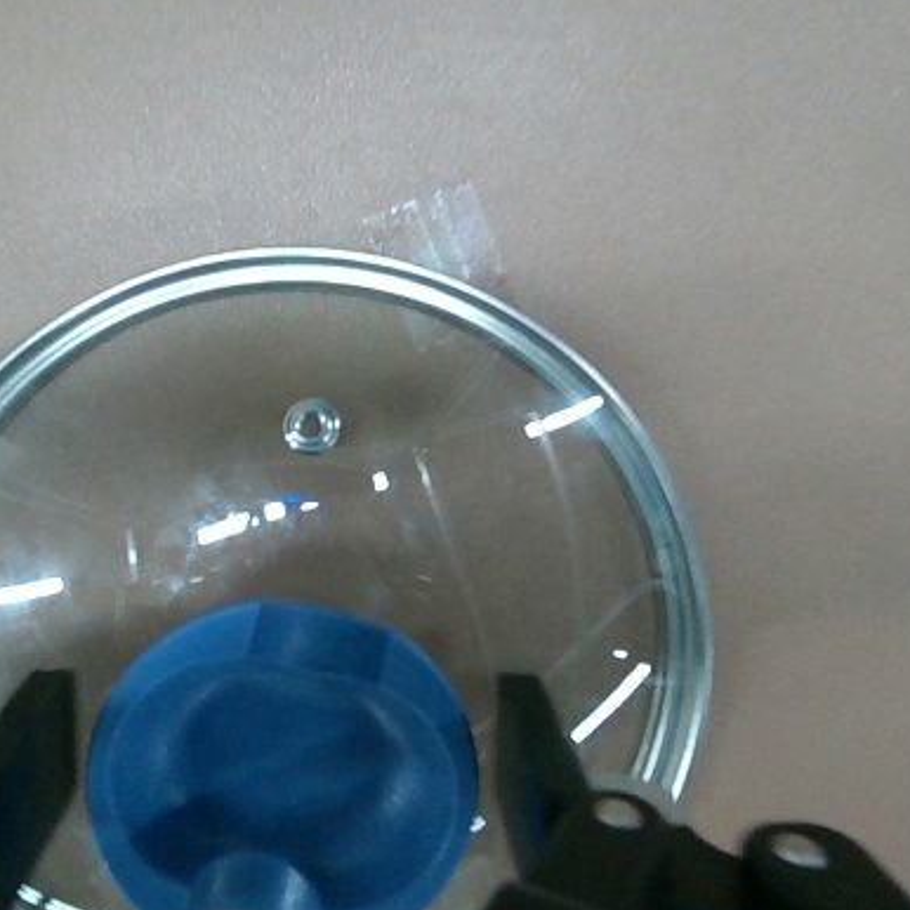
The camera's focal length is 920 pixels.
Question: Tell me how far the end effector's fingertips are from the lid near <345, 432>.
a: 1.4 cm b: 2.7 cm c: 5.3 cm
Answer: c

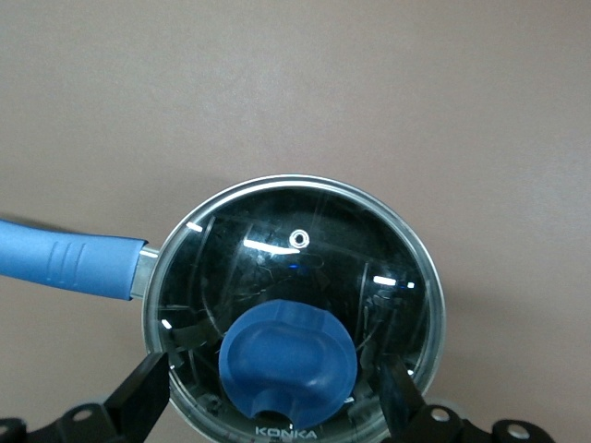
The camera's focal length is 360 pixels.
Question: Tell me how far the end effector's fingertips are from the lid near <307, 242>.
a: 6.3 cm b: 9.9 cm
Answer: a

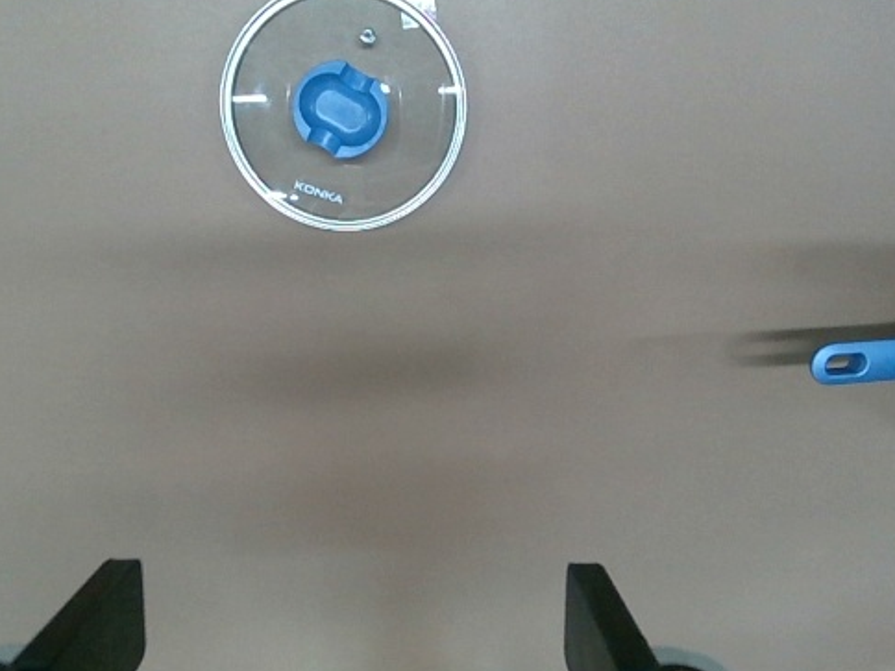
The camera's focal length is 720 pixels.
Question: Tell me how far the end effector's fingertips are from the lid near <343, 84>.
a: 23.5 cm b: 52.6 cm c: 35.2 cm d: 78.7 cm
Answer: c

